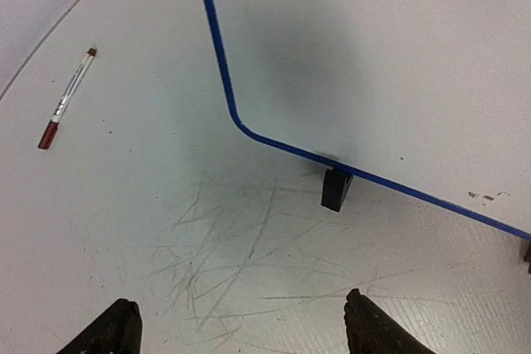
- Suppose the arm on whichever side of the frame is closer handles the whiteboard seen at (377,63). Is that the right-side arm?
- Yes
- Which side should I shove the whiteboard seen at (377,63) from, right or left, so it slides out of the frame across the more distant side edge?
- Right
